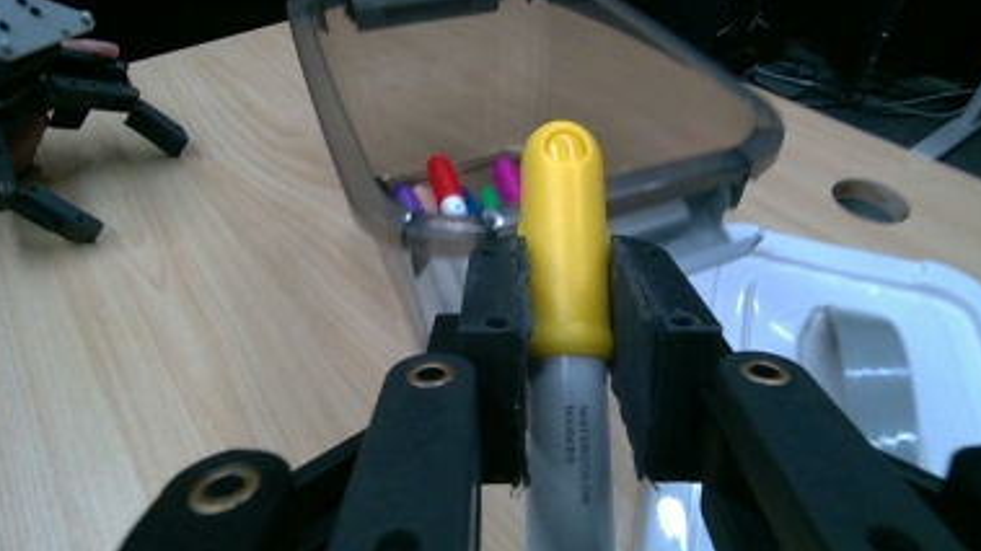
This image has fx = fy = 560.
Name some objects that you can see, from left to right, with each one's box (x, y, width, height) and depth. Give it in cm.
- red marker: [427, 155, 41, 62], 32.2 cm
- green marker: [479, 184, 23, 26], 34.5 cm
- purple marker: [492, 155, 28, 49], 34.3 cm
- gray tape roll: [800, 305, 119, 158], 24.2 cm

